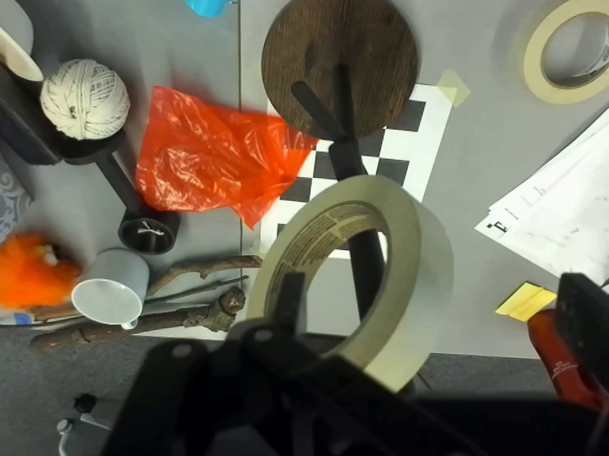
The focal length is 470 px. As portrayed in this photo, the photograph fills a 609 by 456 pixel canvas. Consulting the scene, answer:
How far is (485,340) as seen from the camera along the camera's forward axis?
826mm

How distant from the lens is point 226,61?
52.1 centimetres

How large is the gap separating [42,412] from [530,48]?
263.5 cm

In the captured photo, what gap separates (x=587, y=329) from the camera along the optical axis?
131mm

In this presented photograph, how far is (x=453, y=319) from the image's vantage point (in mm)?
792

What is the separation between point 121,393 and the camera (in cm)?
225.9

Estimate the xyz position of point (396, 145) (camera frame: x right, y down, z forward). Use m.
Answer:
(0.117, -0.105, 0.584)

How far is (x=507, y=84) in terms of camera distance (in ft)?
1.735

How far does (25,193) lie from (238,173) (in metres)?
0.282

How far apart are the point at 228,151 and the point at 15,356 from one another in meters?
1.995

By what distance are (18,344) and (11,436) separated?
0.793 m

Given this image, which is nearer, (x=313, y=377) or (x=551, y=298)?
(x=313, y=377)

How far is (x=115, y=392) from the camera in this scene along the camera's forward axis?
225.1 cm

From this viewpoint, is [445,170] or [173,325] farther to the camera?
[173,325]

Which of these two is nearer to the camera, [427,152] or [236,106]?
[236,106]

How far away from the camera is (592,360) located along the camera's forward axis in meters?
0.128

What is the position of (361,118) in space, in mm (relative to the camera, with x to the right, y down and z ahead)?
(68, -130, 547)
